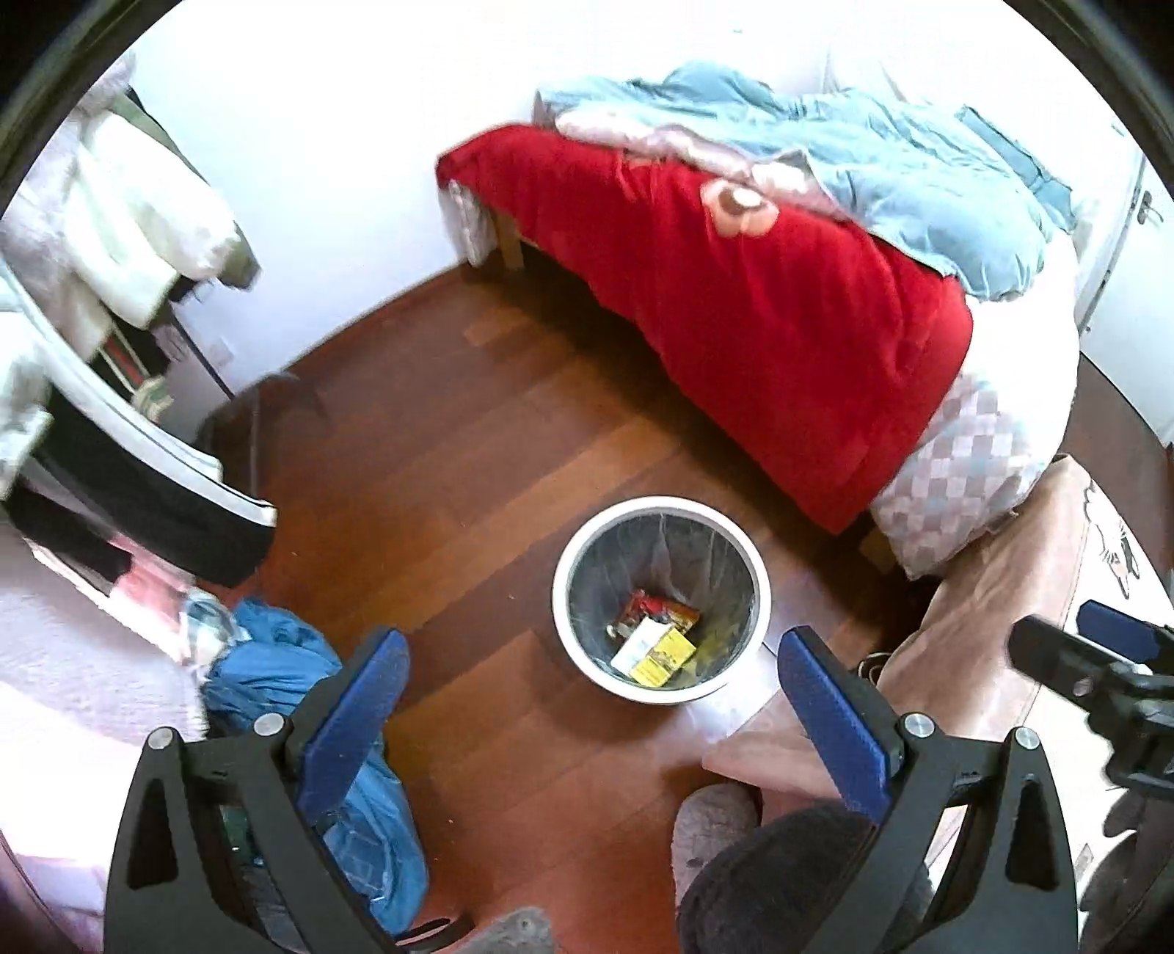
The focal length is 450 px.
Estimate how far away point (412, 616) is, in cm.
77.8
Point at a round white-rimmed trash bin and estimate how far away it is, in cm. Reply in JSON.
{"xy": [674, 548], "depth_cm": 61.1}
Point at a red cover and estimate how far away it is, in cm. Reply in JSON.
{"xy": [813, 339], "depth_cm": 54.6}
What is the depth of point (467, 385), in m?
1.085
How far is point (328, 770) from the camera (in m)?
0.063
